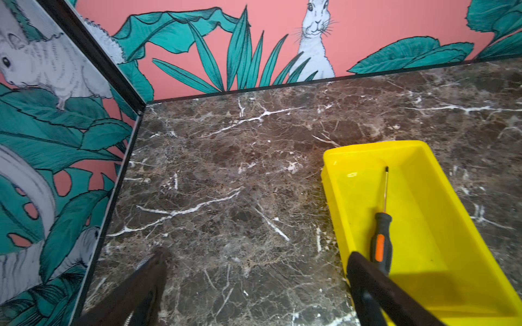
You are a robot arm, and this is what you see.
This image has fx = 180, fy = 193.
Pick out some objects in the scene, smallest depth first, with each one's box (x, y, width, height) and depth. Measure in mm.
- black orange screwdriver: [370, 166, 23, 110]; 283 mm
- yellow plastic bin: [322, 141, 200, 185]; 299 mm

